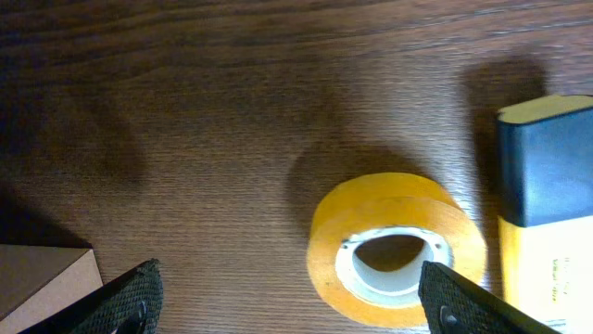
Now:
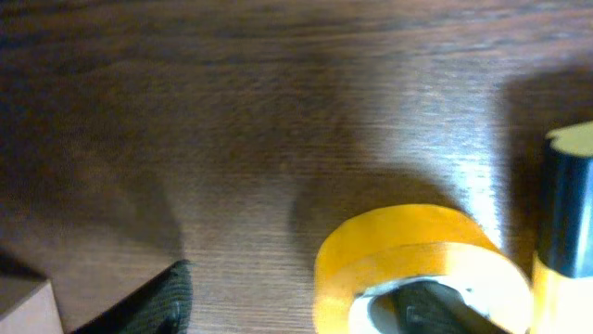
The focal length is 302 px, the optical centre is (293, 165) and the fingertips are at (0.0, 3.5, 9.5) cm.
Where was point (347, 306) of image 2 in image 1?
[335, 250]
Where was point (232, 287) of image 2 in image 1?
[249, 255]
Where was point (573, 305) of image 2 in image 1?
[528, 252]
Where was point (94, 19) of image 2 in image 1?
[139, 37]
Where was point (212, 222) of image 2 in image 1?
[231, 197]
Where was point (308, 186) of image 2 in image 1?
[308, 164]
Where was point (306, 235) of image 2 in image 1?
[308, 205]
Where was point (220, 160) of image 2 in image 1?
[237, 144]
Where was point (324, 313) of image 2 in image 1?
[316, 256]
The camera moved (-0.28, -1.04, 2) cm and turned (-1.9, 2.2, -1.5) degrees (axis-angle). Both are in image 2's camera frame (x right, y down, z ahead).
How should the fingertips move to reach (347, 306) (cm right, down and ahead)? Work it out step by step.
Same point in image 1: (335, 250)
Lens distortion: small
Corrected for the turn = (335, 250) rotated by (1.9, -2.2, 1.5) degrees = (321, 240)
Shift in y = 240 − 306 = -66 px
Pixels from centre = 240 − 165 = 75 px
Depth = (focal length × move down − pixels from centre × move ahead) / shift = (302 × (-1.04) − 75 × 2) / (-66) = (-314.08 − 150) / (-66) = -464.08 / (-66) = 7.0 cm
Right of the camera = (x − centre x) × depth / focal length = (347 − 293) × 7.0 / 302 = 1.3 cm
Down from the camera = (y − centre y) × depth / focal length = (306 − 165) × 7.0 / 302 = 3.3 cm
Offset = (right, down, depth) − fingertips = (1.3, 3.3, 7.0) − (0.0, 3.5, 9.5) = (1.3, -0.2, -2.5) cm
Between the fingers? maybe
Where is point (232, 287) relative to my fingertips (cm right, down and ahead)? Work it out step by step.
Same point in image 1: (249, 255)
Lens distortion: small
Corrected for the turn = (249, 255) rotated by (1.9, -2.2, 1.5) degrees = (235, 243)
Shift in y = 243 − 287 = -44 px
Pixels from centre = 243 − 165 = 78 px
Depth = (focal length × move down − pixels from centre × move ahead) / shift = (302 × (-1.04) − 78 × 2) / (-44) = (-314.08 − 156) / (-44) = -470.08 / (-44) = 10.7 cm
Right of the camera = (x − centre x) × depth / focal length = (232 − 293) × 10.7 / 302 = -2.2 cm
Down from the camera = (y − centre y) × depth / focal length = (287 − 165) × 10.7 / 302 = 4.3 cm
Offset = (right, down, depth) − fingertips = (-2.2, 4.3, 10.7) − (0.0, 3.5, 9.5) = (-2.2, 0.8, 1.2) cm
Between the fingers? maybe
